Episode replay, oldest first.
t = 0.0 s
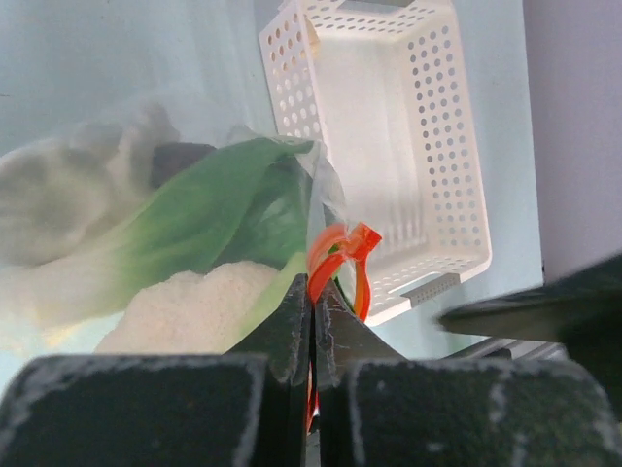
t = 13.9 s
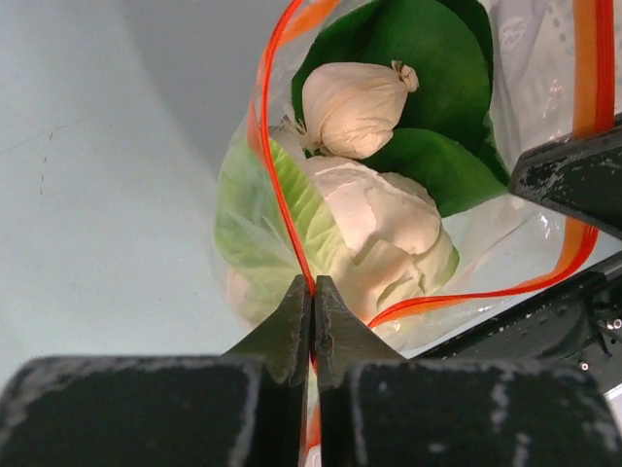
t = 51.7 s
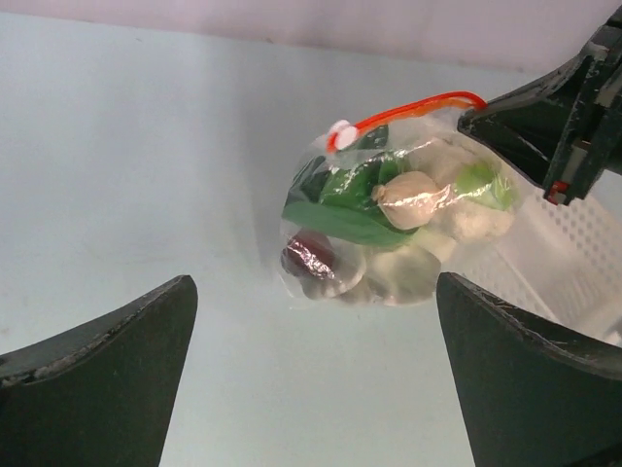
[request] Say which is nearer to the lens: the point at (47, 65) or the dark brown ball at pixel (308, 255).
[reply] The dark brown ball at pixel (308, 255)
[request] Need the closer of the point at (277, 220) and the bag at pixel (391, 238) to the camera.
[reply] The bag at pixel (391, 238)
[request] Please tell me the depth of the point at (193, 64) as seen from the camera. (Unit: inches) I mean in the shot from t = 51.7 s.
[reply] 24.3 inches
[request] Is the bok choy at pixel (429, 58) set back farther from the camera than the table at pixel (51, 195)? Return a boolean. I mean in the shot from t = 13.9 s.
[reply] False
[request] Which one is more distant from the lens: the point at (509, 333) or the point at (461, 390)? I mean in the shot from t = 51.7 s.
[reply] The point at (461, 390)
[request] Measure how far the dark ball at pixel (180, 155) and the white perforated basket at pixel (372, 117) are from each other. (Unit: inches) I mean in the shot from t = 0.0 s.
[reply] 9.0 inches
